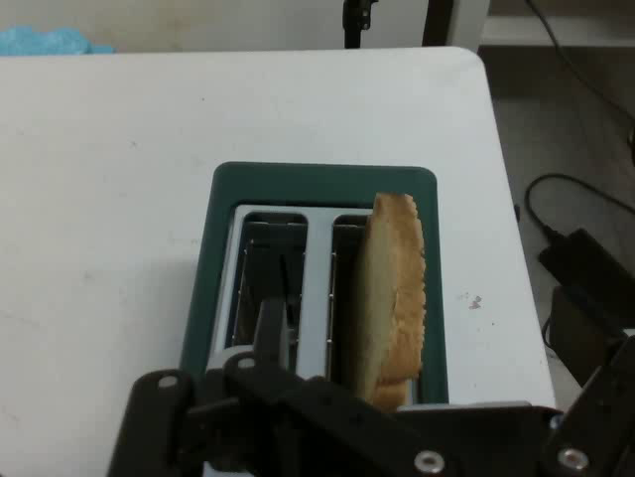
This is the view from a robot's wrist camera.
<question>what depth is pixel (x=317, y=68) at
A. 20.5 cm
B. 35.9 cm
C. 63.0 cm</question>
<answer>C</answer>
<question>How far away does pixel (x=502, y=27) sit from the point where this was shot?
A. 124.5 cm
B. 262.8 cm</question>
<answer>A</answer>
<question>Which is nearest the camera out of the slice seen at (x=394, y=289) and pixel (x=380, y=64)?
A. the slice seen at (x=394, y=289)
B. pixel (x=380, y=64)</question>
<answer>A</answer>
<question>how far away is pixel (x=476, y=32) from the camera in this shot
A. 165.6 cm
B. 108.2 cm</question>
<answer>B</answer>
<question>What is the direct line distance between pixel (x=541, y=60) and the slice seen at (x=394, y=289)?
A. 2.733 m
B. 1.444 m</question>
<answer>B</answer>
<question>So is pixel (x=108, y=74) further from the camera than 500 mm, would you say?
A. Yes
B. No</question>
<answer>A</answer>
